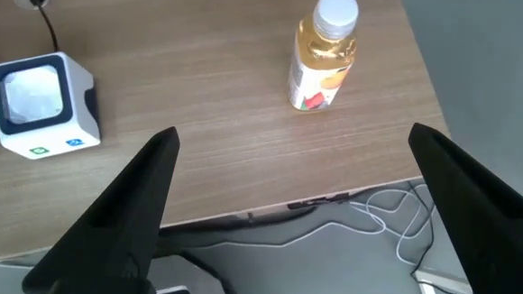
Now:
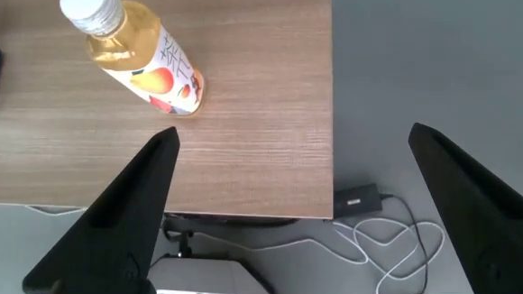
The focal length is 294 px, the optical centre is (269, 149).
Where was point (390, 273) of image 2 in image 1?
[405, 235]
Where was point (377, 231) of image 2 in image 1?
[385, 201]
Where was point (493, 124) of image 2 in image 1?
[449, 95]
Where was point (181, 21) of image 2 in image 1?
[280, 28]
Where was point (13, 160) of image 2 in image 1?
hidden
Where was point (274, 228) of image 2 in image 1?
[297, 220]
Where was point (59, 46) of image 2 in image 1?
[157, 62]
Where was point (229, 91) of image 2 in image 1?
[347, 84]
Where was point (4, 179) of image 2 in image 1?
hidden
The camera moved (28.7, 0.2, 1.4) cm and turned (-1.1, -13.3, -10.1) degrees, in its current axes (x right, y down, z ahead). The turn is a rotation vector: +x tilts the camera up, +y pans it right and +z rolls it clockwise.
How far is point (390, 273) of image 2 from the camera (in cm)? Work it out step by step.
Match in image 1: (405, 235)
Lens distortion: small
Corrected for the turn = (405, 235) rotated by (1.1, 13.3, 10.1) degrees = (477, 273)
Shift in x = 477 - 390 = 87 px
Pixels from centre = 477 - 269 = 208 px
Depth = (focal length * move right - pixels from centre * move ahead) / shift = (294 * 28.7 - 208 * 1.4) / 87 = (8437.8 - 291.2) / 87 = 8146.6 / 87 = 93.6 cm
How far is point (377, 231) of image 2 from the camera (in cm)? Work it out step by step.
Match in image 1: (385, 201)
Lens distortion: small
Corrected for the turn = (385, 201) rotated by (1.1, 13.3, 10.1) degrees = (460, 230)
Shift in x = 460 - 377 = 83 px
Pixels from centre = 460 - 269 = 191 px
Depth = (focal length * move right - pixels from centre * move ahead) / shift = (294 * 28.7 - 191 * 1.4) / 83 = (8437.8 - 267.4) / 83 = 8170.4 / 83 = 98.4 cm
